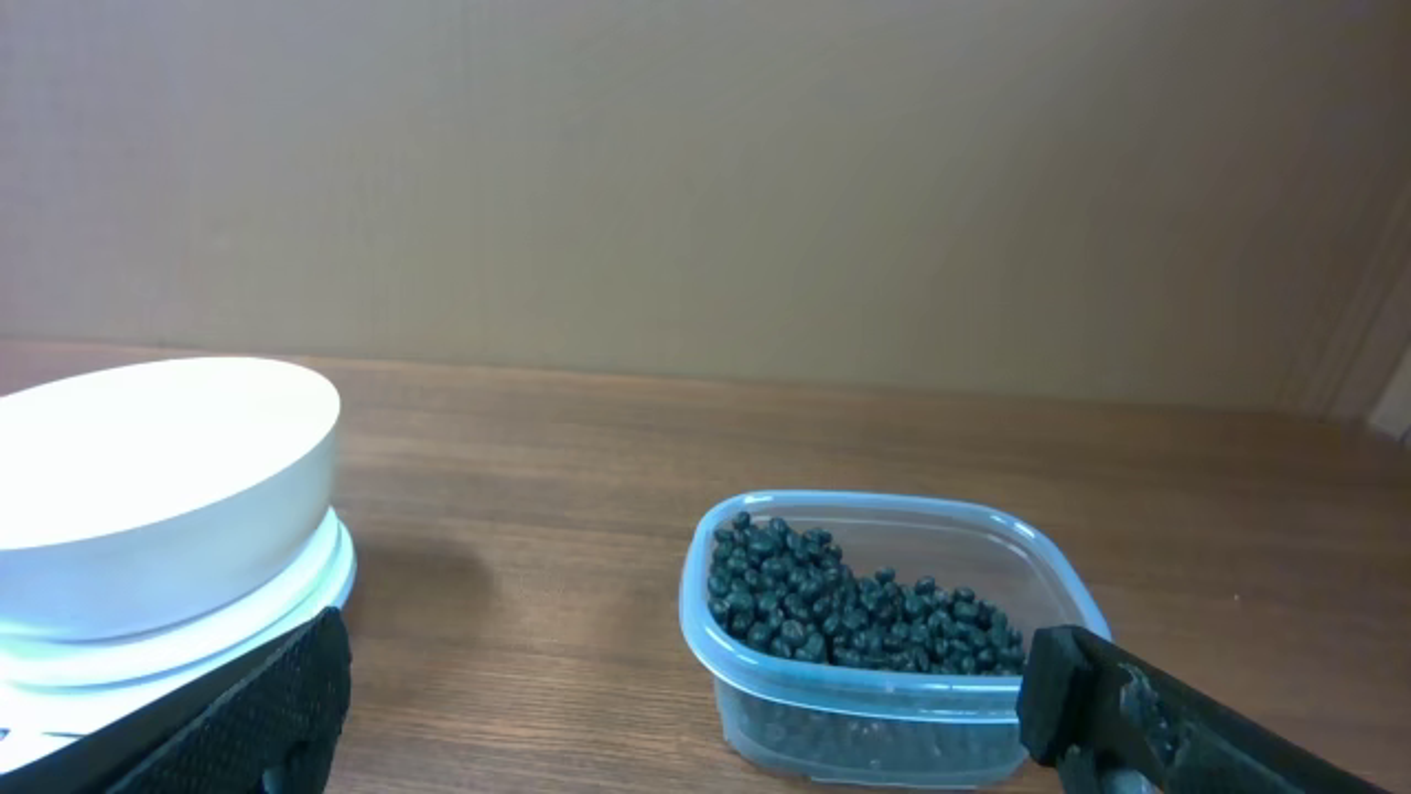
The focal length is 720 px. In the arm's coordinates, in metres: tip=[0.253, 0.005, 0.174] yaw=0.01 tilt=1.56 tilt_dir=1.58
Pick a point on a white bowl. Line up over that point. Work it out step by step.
White bowl: at (168, 453)
Spot straight below the gripper: below the picture
Offset right in the picture ≈ -0.277 m
Offset up in the picture ≈ 0.252 m
Picture right, in the arm's axes = (cos(yaw), sin(yaw)) = (cos(0.01), sin(0.01)) = (1.000, 0.010)
Picture up, in the arm's axes = (-sin(yaw), cos(yaw)) = (-0.010, 1.000)
Move = offset right * picture right + offset up * picture up = -0.277 * (1.000, 0.010) + 0.252 * (-0.010, 1.000) = (-0.280, 0.249) m
New position = tip + move = (0.253, 0.005) + (-0.280, 0.249) = (-0.027, 0.254) m
Length of the move = sqrt((-0.280)^2 + 0.249^2) = 0.375 m
Lined up to begin with (within 0.02 m)? 0.375 >= 0.02, so no
